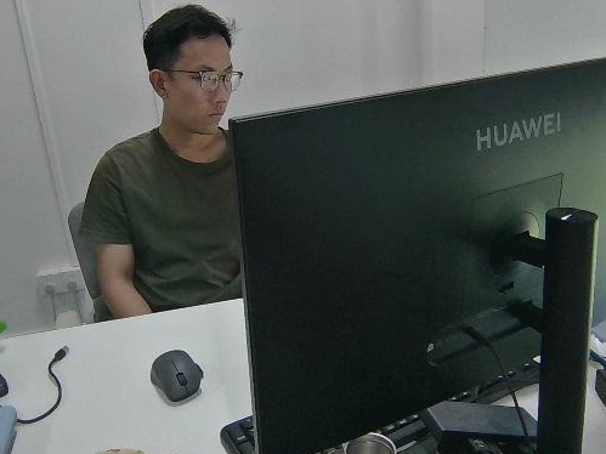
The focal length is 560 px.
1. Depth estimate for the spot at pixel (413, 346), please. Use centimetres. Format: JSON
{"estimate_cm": 53}
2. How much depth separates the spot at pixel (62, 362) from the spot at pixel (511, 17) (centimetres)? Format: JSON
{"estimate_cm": 68}
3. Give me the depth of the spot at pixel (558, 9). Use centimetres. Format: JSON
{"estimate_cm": 164}
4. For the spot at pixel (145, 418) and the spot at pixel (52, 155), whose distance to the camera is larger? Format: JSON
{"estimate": "spot at pixel (52, 155)"}
